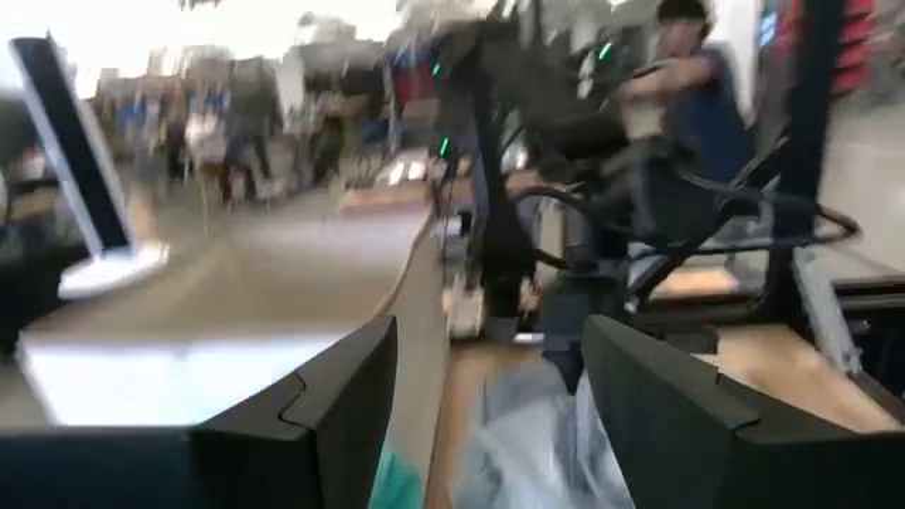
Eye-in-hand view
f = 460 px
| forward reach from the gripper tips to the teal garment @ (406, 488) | 16 centimeters |
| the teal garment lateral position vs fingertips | left: 5 centimeters |
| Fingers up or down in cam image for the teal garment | down |
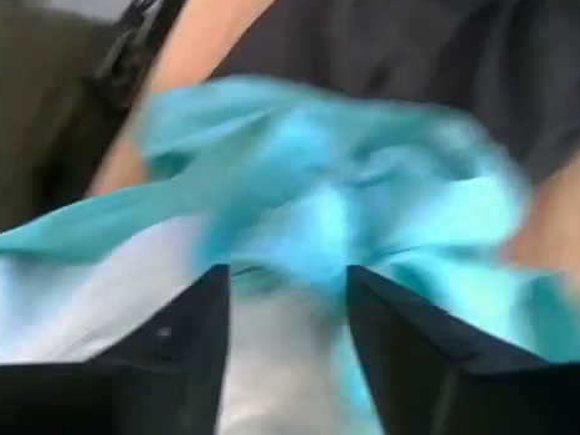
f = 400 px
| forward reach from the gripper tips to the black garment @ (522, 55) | 22 centimeters |
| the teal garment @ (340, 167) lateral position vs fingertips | right: 4 centimeters |
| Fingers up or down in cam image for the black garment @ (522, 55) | up |
